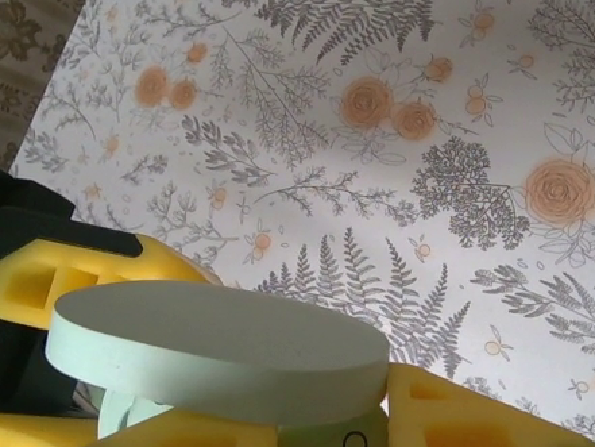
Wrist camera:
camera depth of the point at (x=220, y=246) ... 427 mm
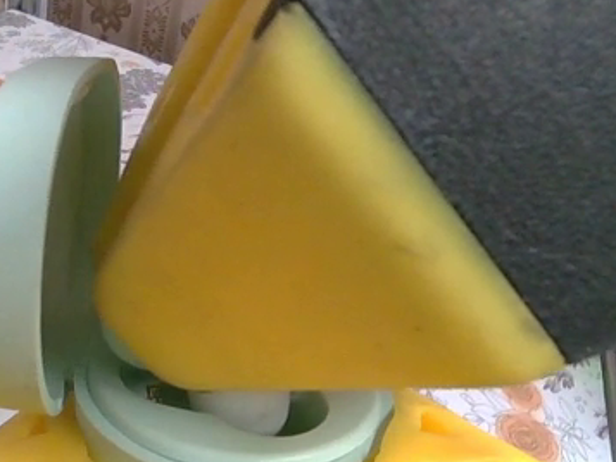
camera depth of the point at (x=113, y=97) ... 97 mm
